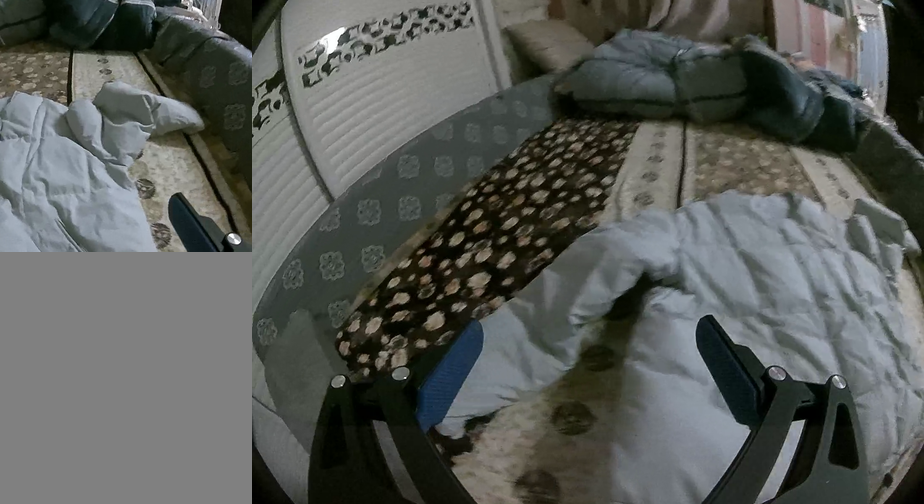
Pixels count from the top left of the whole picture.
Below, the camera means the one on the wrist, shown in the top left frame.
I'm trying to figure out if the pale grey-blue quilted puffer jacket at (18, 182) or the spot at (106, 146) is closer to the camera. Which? the pale grey-blue quilted puffer jacket at (18, 182)
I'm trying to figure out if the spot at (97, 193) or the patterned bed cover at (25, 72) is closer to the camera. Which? the spot at (97, 193)
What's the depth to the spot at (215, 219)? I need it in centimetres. 35.7 cm
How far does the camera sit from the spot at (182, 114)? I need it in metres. 0.521 m
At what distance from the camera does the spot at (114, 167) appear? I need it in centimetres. 36.6 cm
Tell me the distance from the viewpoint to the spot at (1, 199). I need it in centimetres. 25.7 cm
